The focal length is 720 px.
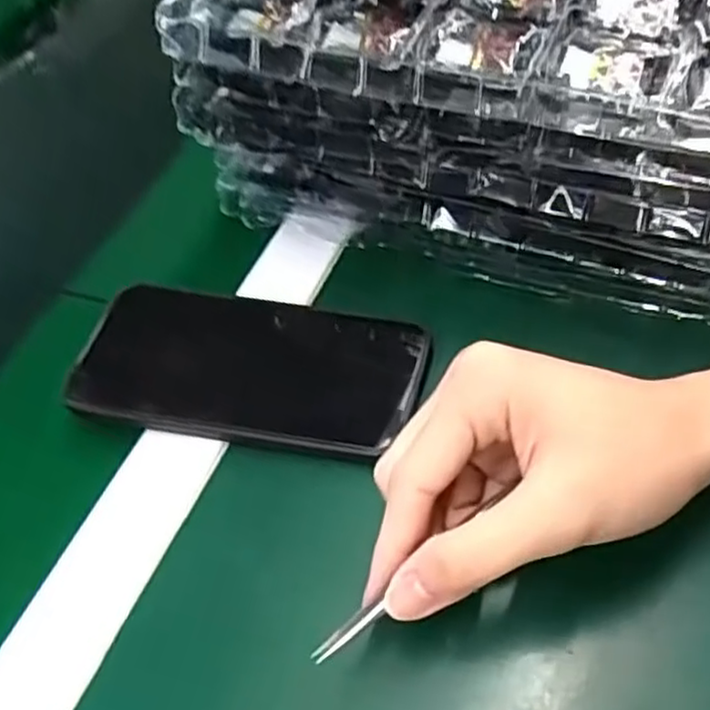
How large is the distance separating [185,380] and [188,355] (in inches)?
0.47

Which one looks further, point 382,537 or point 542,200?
point 542,200

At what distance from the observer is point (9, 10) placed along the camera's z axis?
876 mm

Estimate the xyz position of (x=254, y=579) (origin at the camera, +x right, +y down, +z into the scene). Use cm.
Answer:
(-4.6, 10.4, 33.4)

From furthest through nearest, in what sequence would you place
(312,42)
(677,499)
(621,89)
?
(312,42)
(621,89)
(677,499)

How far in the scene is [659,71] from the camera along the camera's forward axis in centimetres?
29.7

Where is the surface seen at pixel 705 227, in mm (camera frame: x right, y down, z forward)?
(144, -53, 287)

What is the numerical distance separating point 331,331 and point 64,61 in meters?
0.71

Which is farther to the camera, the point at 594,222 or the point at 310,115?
the point at 310,115

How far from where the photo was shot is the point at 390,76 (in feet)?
1.09

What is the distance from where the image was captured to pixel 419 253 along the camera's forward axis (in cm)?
39.0

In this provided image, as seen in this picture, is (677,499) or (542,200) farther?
(542,200)

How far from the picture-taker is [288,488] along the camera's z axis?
332 millimetres

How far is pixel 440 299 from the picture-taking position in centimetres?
40.2

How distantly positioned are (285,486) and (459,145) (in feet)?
0.55

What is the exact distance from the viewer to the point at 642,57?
0.30 meters

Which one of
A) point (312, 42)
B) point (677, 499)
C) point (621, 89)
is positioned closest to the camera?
point (677, 499)

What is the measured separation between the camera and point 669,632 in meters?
0.28

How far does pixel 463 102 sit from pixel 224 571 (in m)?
0.23

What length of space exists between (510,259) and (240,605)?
21.1cm

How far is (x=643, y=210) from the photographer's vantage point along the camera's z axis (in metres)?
0.30

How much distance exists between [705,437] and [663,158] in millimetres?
118

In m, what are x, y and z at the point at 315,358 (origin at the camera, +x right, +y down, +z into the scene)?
(-0.017, 0.004, 0.364)
